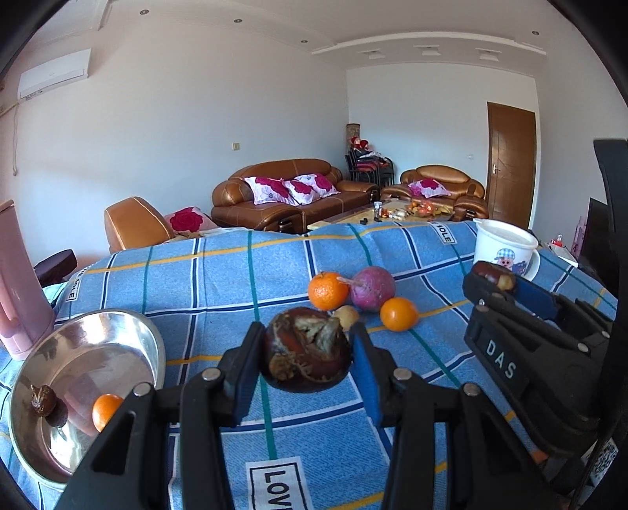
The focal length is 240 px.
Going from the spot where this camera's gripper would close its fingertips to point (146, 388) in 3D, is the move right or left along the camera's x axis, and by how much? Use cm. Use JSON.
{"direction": "left", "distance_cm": 5.2}

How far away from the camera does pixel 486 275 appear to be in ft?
0.44

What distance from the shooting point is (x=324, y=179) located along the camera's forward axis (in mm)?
2936

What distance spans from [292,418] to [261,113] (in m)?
3.27

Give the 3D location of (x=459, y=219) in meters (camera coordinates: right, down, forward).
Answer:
(1.887, -0.610, 2.505)

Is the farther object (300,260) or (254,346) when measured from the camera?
(300,260)

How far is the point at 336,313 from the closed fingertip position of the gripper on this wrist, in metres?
0.12

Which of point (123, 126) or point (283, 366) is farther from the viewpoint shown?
point (123, 126)

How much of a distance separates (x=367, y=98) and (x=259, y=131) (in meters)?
2.35

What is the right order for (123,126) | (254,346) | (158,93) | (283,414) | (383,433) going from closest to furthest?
(254,346), (383,433), (283,414), (123,126), (158,93)

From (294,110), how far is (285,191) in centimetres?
160.3

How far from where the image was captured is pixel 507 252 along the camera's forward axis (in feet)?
0.71

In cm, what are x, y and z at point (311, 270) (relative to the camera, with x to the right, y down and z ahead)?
(0.6, 0.3, 30.6)

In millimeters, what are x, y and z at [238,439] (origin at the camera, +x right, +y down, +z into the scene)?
(-49, 122, 135)

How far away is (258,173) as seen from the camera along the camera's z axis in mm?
2536

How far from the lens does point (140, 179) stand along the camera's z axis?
5.852 feet

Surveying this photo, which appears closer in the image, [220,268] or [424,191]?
[220,268]

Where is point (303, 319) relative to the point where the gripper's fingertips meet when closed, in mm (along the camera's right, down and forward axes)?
(-1, -12, -26)

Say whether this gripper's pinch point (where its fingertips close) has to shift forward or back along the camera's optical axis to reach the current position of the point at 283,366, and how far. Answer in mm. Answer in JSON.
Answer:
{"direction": "back", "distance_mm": 40}

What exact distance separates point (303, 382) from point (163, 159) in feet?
8.41

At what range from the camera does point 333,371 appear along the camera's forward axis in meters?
0.09

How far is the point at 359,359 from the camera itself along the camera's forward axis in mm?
92

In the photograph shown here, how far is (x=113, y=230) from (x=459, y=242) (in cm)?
144.0

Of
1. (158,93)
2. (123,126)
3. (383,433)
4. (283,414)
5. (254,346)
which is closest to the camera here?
(254,346)

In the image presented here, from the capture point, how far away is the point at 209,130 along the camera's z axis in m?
2.17

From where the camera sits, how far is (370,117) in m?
3.63

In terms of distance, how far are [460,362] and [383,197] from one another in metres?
3.30
